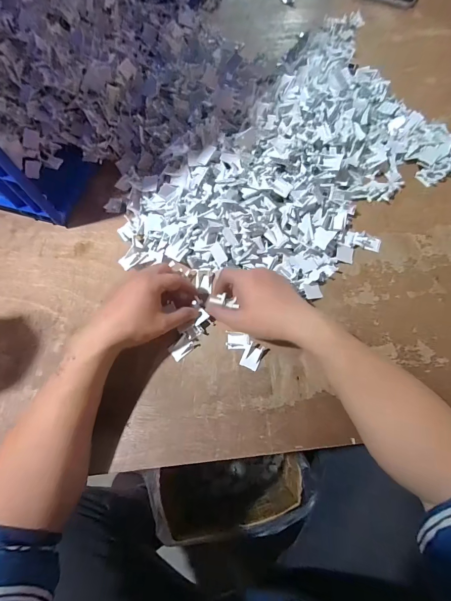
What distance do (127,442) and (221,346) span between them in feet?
0.55

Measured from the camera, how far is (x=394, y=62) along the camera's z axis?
0.62 meters

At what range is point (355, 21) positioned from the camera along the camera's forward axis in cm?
66.3

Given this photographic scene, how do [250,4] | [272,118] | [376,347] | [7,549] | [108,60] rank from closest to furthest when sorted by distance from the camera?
[7,549] → [376,347] → [272,118] → [108,60] → [250,4]

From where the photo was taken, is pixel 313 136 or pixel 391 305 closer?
pixel 391 305

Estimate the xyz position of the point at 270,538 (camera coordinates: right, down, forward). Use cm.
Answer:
(8.5, 45.4, 57.6)

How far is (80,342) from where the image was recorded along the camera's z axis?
335 millimetres

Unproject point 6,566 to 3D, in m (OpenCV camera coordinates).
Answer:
(-0.202, 0.246, 0.279)

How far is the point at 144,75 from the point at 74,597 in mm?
829

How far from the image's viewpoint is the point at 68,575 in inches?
17.47

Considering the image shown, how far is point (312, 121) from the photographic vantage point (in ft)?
1.55

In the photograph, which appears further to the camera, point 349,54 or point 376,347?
point 349,54

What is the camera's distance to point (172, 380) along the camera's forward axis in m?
0.40

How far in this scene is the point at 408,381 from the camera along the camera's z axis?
13.32 inches

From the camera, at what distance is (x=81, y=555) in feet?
1.51

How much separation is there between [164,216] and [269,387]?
0.943ft

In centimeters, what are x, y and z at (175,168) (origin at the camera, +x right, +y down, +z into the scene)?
(-7.8, -20.5, 47.0)

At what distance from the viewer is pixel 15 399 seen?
0.40 meters

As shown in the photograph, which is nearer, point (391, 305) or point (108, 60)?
point (391, 305)

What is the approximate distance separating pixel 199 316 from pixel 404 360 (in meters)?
0.28

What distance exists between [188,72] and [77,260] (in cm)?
37.5

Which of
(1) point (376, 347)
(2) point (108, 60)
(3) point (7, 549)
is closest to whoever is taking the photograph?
(3) point (7, 549)

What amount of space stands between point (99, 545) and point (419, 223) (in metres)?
0.71
